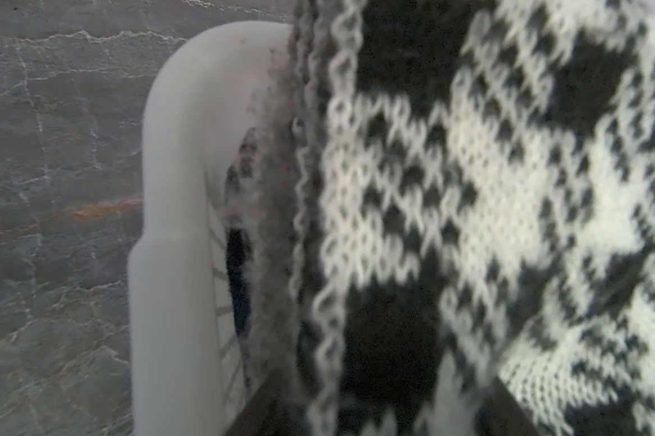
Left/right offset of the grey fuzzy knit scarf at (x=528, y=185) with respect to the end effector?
right: 0.031 metres

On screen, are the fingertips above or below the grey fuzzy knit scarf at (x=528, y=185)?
below

